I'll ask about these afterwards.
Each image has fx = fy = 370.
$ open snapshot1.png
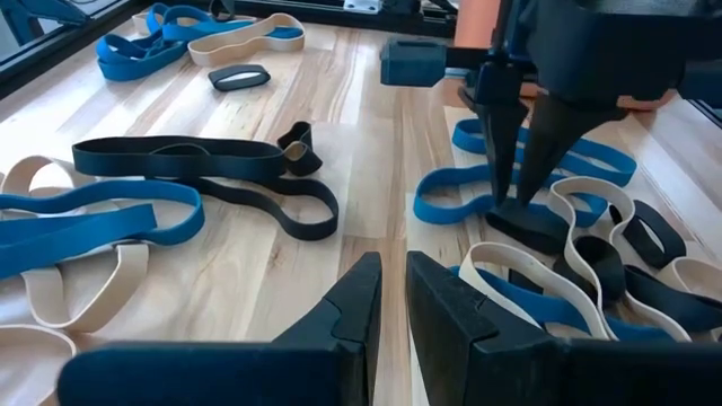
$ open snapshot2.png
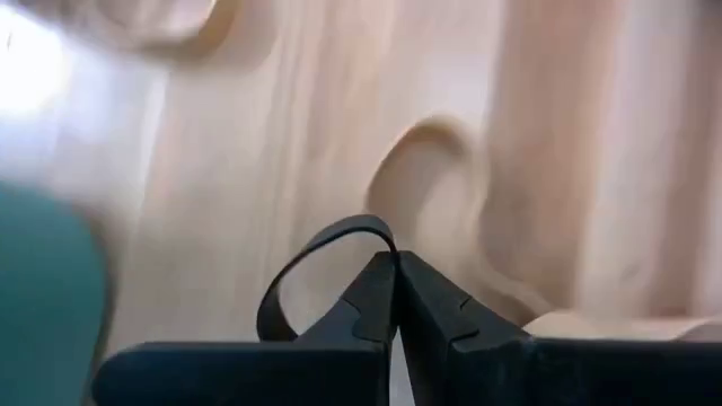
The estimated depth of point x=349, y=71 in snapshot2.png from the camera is 15.0 cm.
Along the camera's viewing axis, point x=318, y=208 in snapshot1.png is 26.2 cm out.
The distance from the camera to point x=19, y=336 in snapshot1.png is 17.3 cm.
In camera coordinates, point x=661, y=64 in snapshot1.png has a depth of 13.5 cm.
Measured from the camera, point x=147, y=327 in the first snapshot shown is 18.9 cm away.
